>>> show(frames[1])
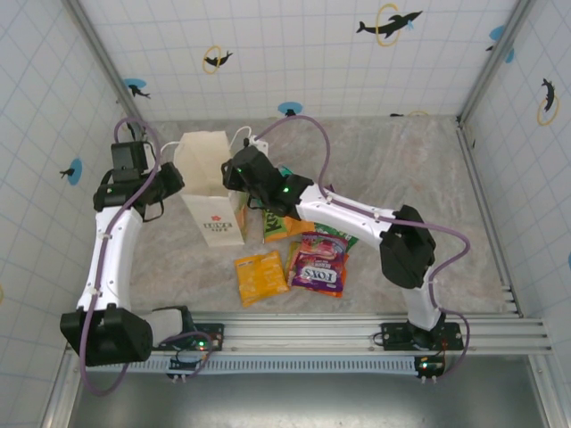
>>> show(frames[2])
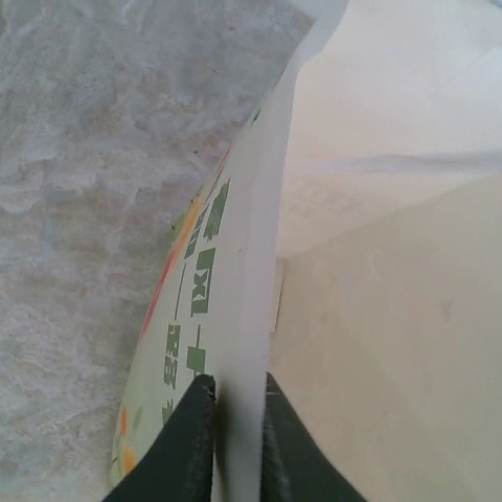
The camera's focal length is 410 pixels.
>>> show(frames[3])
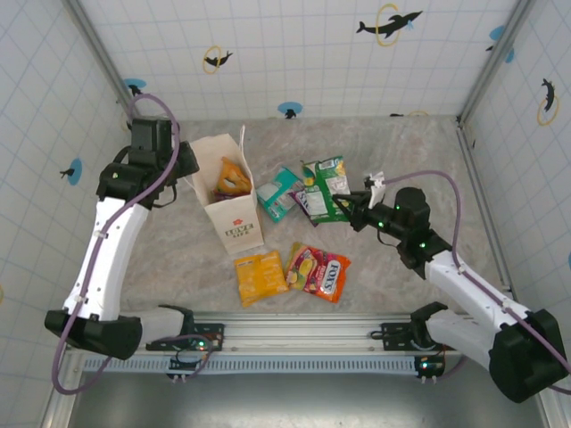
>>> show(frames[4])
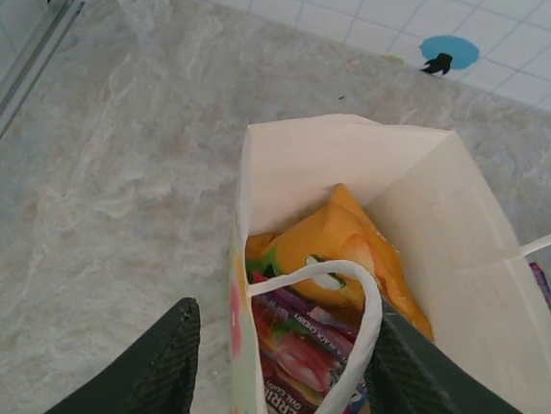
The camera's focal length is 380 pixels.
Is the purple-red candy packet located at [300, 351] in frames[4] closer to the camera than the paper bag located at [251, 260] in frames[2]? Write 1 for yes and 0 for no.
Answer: 0
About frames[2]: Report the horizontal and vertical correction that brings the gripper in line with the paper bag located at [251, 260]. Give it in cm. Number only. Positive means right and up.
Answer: [0.4, 3.3]
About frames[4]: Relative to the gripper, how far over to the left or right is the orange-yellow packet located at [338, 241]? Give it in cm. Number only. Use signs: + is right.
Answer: 4.5
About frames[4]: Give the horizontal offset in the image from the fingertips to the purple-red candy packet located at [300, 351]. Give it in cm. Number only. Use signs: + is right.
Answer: 1.7
